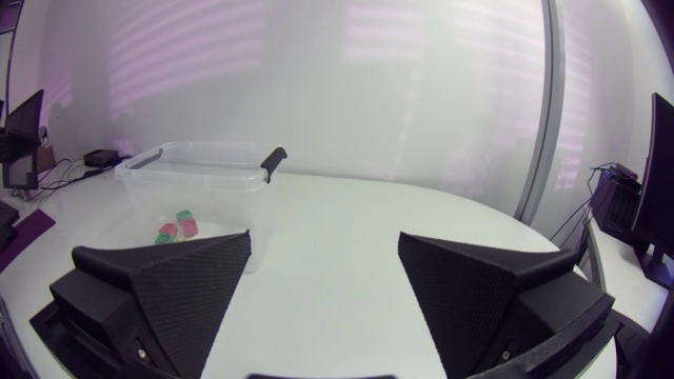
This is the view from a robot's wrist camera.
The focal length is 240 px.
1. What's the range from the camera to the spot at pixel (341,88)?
Close to 70.8 cm.
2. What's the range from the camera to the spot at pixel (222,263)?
Close to 7.5 cm.
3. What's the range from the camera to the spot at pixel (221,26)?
Close to 66.1 cm.
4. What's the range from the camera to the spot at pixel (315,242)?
Close to 45.7 cm.
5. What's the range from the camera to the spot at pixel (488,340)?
Close to 4.0 cm.
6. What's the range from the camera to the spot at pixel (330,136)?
Close to 76.6 cm.
